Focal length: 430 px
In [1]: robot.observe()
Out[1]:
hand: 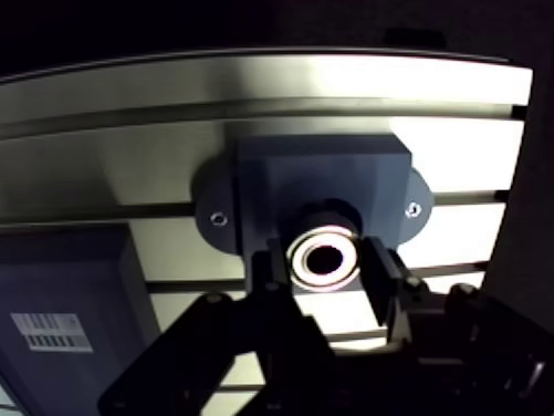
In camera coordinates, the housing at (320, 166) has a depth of 17.5 centimetres.
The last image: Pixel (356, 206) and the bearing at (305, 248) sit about 3.1 centimetres from each other.
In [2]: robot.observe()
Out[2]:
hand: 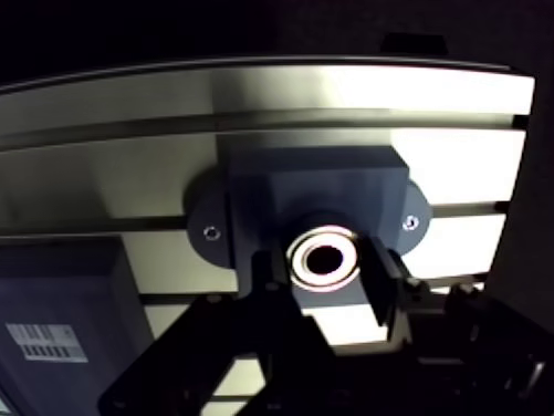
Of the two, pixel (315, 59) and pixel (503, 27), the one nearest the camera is pixel (315, 59).
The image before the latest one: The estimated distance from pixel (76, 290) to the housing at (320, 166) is 15.5 centimetres.
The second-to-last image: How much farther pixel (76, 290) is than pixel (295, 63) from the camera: 4.5 centimetres.
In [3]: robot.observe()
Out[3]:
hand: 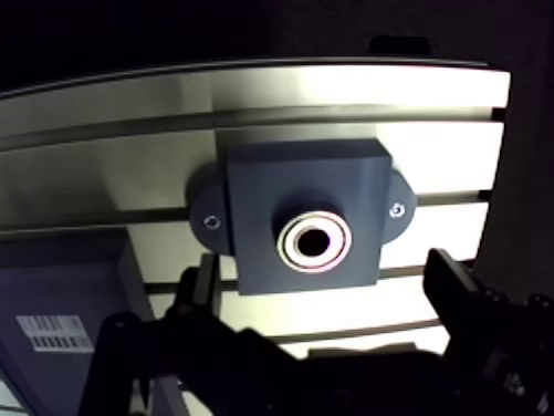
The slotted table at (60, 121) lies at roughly 18.9 centimetres from the camera.
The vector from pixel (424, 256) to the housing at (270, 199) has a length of 11.3 centimetres.
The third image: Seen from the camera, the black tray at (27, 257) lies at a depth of 20.5 centimetres.
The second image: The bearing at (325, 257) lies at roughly 18.1 centimetres from the camera.
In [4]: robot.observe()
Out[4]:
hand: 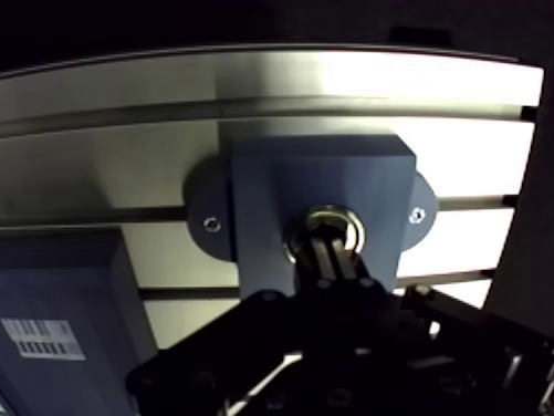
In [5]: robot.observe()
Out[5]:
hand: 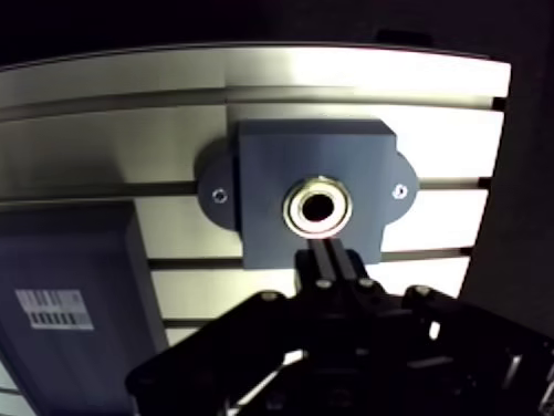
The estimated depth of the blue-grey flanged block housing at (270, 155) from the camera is 19.2 centimetres.
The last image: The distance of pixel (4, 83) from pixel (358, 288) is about 19.9 centimetres.
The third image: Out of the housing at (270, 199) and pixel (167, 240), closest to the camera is the housing at (270, 199).
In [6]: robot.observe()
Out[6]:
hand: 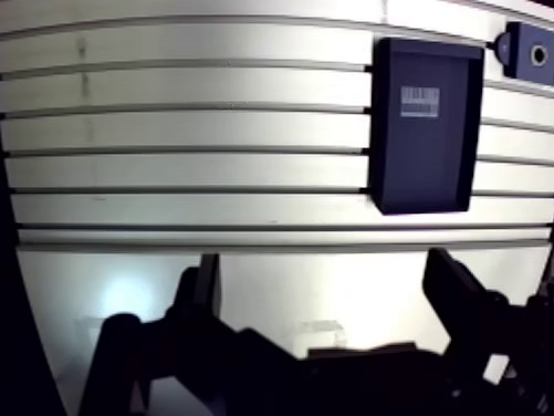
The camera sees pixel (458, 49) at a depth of 43.7 centimetres.
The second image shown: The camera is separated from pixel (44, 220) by 19.9 centimetres.
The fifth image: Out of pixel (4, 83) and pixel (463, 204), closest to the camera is pixel (4, 83).
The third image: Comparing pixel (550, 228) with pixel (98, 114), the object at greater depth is pixel (550, 228).
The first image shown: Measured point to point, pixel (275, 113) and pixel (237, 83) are 2.3 centimetres apart.
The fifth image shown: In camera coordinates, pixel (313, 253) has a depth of 16.2 centimetres.
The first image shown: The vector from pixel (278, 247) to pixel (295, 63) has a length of 7.9 centimetres.
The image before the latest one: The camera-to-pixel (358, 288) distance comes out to 13.5 centimetres.
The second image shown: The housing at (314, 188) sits 17.2 centimetres from the camera.
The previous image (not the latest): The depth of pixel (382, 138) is 19.3 centimetres.
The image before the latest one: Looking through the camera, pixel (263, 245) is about 21.5 centimetres away.
